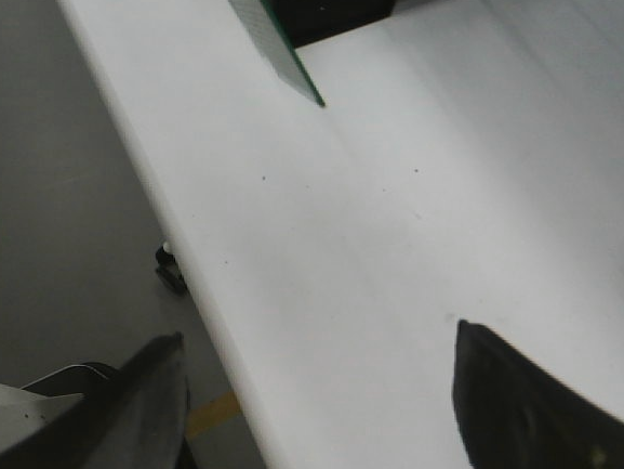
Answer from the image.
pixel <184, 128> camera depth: 11.6 in
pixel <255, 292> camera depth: 10.1 in
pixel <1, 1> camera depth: 49.1 in
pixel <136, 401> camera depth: 3.5 in
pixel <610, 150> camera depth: 12.2 in
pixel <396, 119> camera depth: 12.2 in
